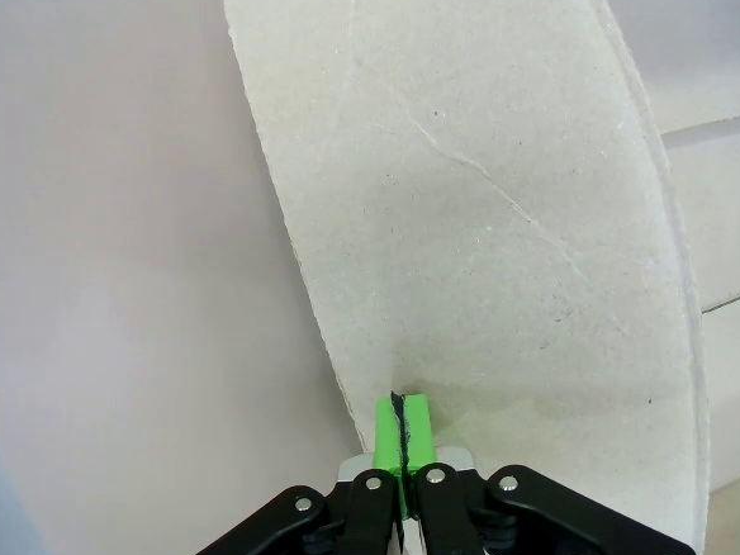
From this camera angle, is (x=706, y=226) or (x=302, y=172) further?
(x=706, y=226)

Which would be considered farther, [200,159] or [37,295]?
[37,295]

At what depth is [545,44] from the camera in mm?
110

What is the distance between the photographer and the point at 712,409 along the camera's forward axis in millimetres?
205

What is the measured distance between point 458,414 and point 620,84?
0.112 metres

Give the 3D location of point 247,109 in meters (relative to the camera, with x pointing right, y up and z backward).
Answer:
(-0.063, 0.087, -0.220)

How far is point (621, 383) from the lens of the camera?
122 mm

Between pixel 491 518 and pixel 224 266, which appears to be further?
pixel 224 266

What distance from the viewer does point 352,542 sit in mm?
80

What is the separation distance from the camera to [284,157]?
141 mm

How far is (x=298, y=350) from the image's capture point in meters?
0.234

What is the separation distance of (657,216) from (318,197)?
10.1 centimetres

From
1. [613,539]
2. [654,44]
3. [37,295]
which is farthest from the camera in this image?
[37,295]

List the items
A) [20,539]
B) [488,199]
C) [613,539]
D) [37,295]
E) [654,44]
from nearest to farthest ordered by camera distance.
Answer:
[613,539] < [488,199] < [654,44] < [37,295] < [20,539]

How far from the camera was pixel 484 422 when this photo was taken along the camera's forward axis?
13.9 cm

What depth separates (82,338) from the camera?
25.5 cm

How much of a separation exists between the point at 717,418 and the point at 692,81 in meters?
0.191

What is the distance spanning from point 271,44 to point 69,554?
43.9 centimetres

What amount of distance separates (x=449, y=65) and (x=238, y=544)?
0.428 ft

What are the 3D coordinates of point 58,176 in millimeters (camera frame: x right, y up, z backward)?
(-199, 66, -242)

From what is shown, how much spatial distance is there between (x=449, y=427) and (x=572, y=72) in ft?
0.376

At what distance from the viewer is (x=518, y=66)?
0.373 ft

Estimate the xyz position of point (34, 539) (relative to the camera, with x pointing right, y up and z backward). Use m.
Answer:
(-0.327, -0.252, -0.305)
